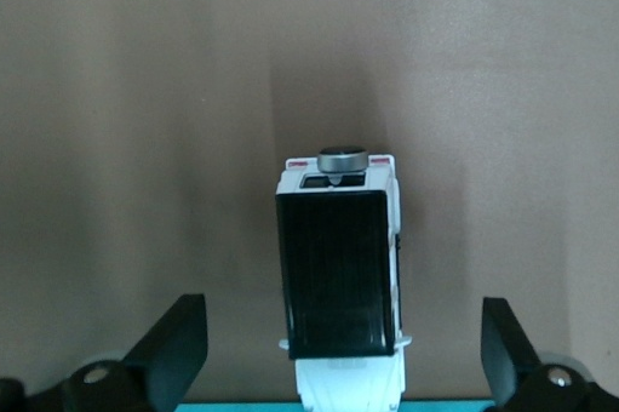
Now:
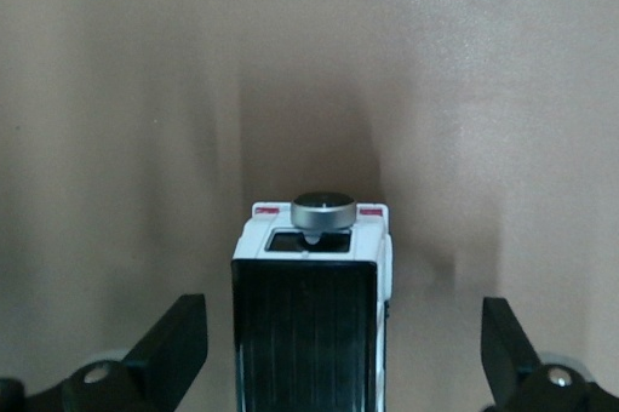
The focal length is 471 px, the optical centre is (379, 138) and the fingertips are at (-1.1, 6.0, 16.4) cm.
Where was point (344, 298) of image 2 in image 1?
[362, 219]
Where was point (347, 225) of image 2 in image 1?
[361, 168]
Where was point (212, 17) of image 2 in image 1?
[244, 13]
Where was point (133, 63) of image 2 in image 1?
[183, 54]
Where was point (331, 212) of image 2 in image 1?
[349, 158]
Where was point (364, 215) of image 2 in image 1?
[374, 162]
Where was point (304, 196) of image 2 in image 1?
[326, 149]
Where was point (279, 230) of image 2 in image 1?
[309, 175]
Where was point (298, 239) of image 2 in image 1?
[324, 181]
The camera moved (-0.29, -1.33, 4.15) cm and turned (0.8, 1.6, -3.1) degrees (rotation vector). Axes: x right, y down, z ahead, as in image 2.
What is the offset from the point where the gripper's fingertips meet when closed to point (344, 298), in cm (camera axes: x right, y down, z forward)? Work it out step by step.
In image 1: (362, 219)
Lens distortion: small
Without the rotation = (362, 219) rotated by (-0.8, -1.6, 3.1) degrees = (344, 225)
Parallax in y = 225 − 298 = -73 px
Pixels from centre = 225 − 138 = 87 px
Depth = (focal length × move down − pixels from centre × move ahead) / parallax = (471 × (-1.33) − 87 × 4.15) / (-73) = (-626.43 − 361.05) / (-73) = -987.48 / (-73) = 13.5 cm
Right of the camera = (x − centre x) × depth / focal length = (344 − 379) × 13.5 / 471 = -1.0 cm
Down from the camera = (y − centre y) × depth / focal length = (298 − 138) × 13.5 / 471 = 4.6 cm
From the fingertips = (right, down, depth) − fingertips = (-1.0, 4.6, 13.5) − (-1.1, 6.0, 16.4) = (0.1, -1.4, -2.9) cm
Between the fingers? maybe
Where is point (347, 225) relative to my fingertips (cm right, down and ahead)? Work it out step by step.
In image 1: (361, 168)
Lens distortion: small
Without the rotation = (361, 168) rotated by (-0.8, -1.6, 3.1) degrees = (346, 173)
Parallax in y = 173 − 225 = -52 px
Pixels from centre = 173 − 138 = 35 px
Depth = (focal length × move down − pixels from centre × move ahead) / parallax = (471 × (-1.33) − 35 × 4.15) / (-52) = (-626.43 − 145.25) / (-52) = -771.68 / (-52) = 14.8 cm
Right of the camera = (x − centre x) × depth / focal length = (347 − 379) × 14.8 / 471 = -1.0 cm
Down from the camera = (y − centre y) × depth / focal length = (225 − 138) × 14.8 / 471 = 2.7 cm
From the fingertips = (right, down, depth) − fingertips = (-1.0, 2.7, 14.8) − (-1.1, 6.0, 16.4) = (0.1, -3.3, -1.6) cm
Between the fingers? no
